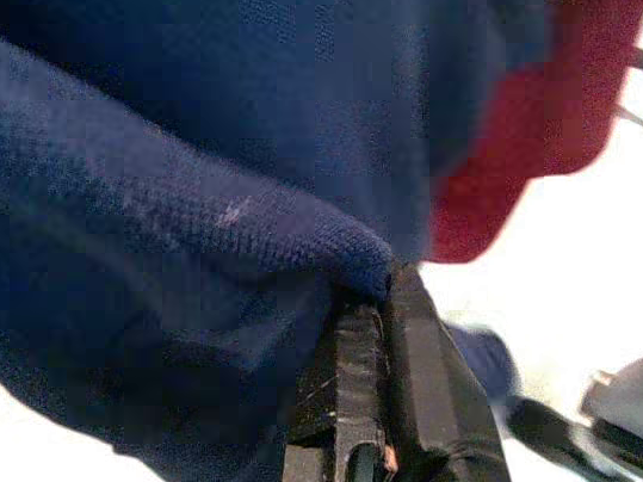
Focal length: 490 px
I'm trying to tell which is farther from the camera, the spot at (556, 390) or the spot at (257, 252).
the spot at (556, 390)
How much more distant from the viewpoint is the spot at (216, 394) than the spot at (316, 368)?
3 centimeters
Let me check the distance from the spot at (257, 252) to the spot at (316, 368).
2 centimeters
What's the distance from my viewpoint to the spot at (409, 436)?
6 centimeters
